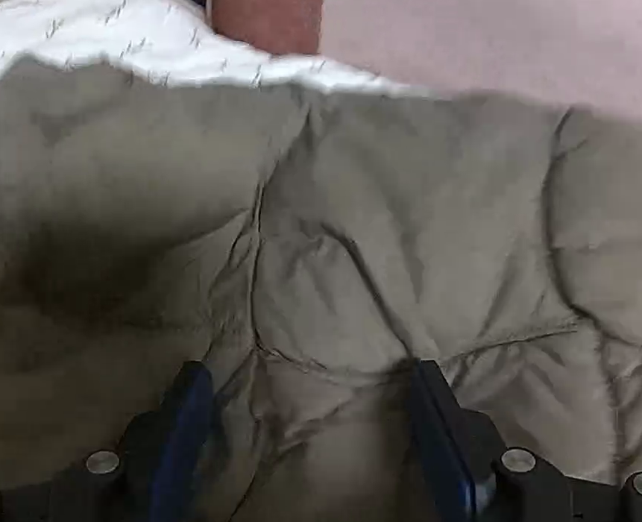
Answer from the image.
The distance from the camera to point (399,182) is 129 mm.
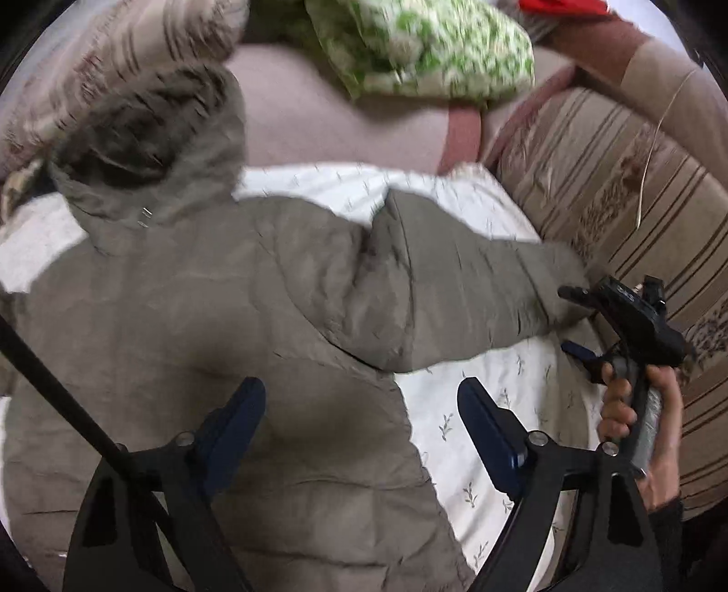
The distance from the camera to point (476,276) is 263 mm.
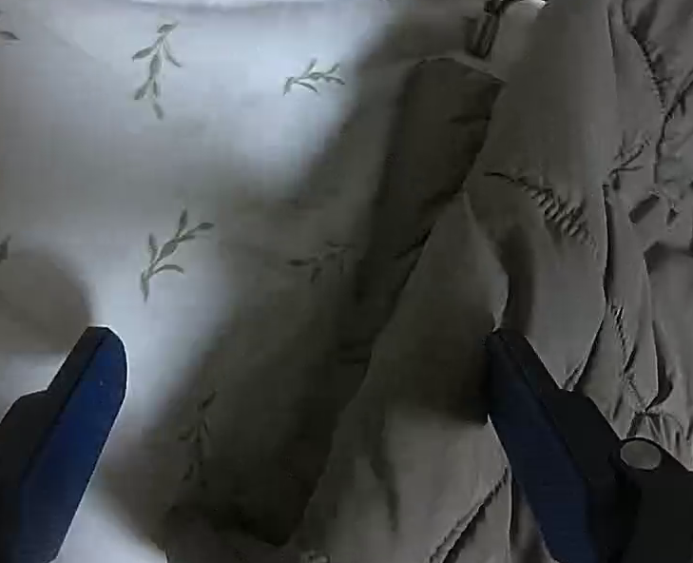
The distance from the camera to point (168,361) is 146 mm.
